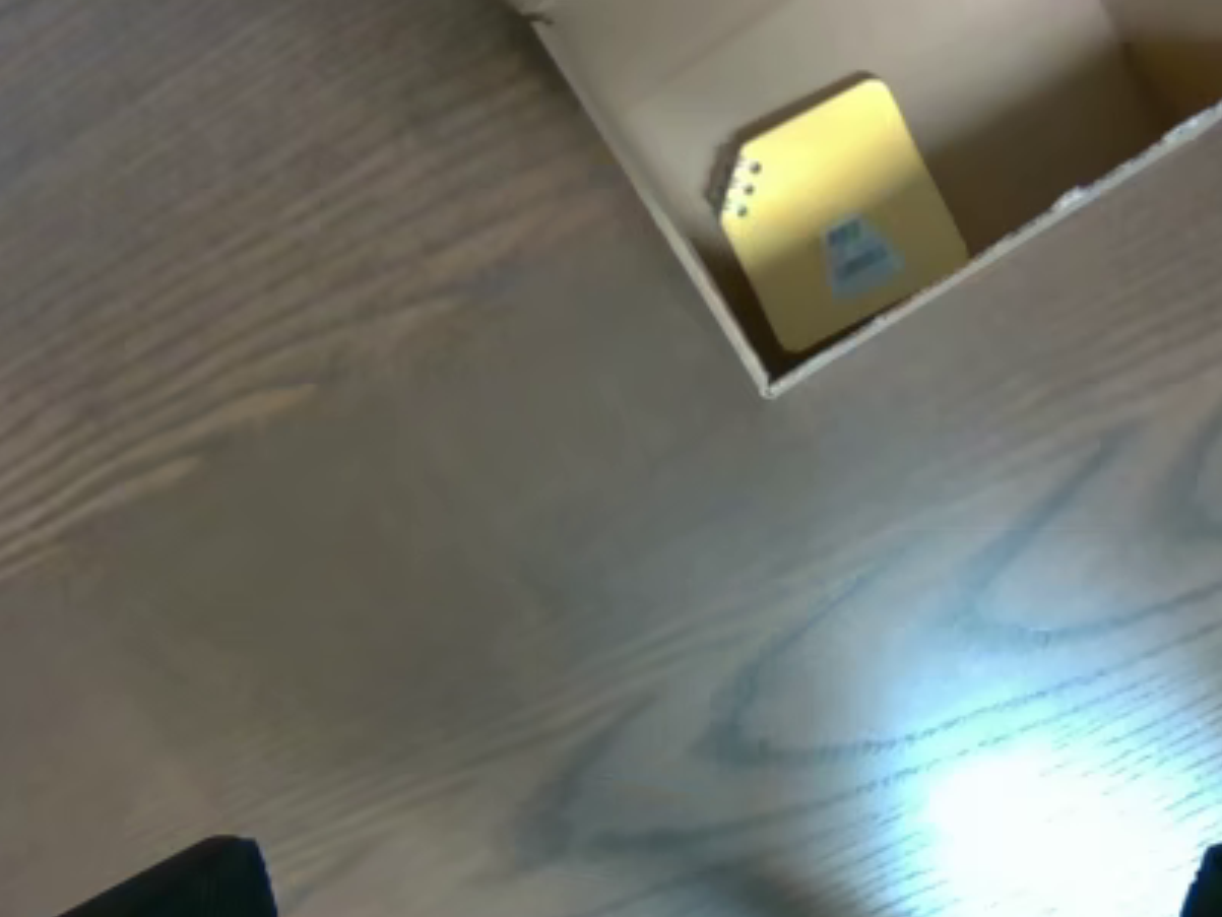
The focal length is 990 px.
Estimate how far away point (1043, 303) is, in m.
0.390
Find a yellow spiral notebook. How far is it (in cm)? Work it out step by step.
Position in the image: (842, 233)
Edge pixels: (786, 119), (881, 310)
Size in the image = √((881 − 786)² + (310 − 119)²) = 213 px
Actual size ≈ 8.1 cm
Depth = focal length × actual size / size in the image = 990 × 8.1 / 213 = 37.6 cm
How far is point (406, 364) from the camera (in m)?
0.414
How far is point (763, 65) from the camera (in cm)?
38.8
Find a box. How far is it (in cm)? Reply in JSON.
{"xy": [1058, 86], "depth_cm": 38.0}
